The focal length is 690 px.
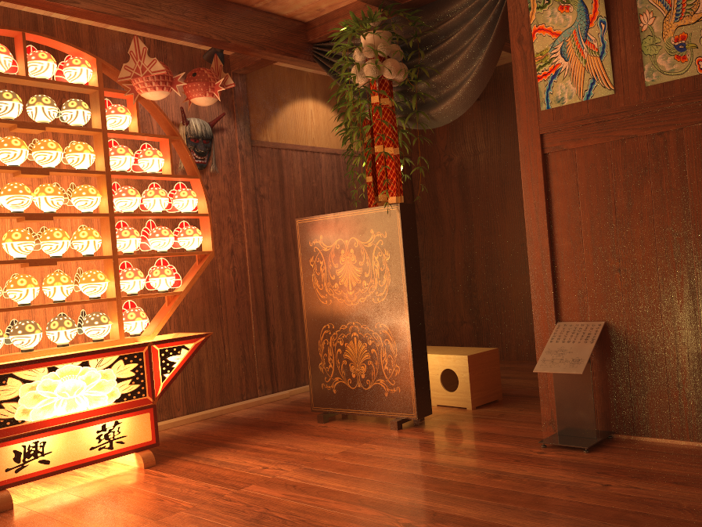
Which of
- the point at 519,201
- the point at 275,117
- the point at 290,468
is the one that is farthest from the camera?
the point at 519,201

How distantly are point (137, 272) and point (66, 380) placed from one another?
27.2 inches

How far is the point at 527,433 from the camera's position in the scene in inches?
137

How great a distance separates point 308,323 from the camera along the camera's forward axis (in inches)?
169

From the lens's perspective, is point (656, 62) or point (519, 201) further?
point (519, 201)

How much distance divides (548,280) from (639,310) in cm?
47

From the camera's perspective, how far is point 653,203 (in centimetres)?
306

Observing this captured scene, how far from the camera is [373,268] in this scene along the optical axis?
394cm

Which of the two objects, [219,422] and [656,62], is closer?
[656,62]

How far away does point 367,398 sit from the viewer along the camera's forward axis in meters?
4.01

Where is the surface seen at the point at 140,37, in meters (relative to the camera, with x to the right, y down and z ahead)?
(-1.36, -1.47, 4.61)

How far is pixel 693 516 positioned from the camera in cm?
222

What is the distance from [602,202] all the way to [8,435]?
291 cm

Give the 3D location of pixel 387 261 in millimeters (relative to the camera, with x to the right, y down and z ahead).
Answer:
(207, -13, 3873)

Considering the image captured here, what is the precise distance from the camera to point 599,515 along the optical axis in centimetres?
232

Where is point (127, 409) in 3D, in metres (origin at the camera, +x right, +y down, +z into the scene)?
(-1.12, 0.73, 3.57)

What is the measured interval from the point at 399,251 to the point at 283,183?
6.08ft

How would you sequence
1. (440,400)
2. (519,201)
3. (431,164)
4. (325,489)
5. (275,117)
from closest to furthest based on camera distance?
(325,489), (440,400), (275,117), (519,201), (431,164)

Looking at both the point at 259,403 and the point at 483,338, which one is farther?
the point at 483,338

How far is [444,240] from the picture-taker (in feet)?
20.8

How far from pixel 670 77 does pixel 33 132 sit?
3022mm

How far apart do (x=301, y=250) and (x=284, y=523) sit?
2.01 m

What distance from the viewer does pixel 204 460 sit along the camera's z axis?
358 centimetres
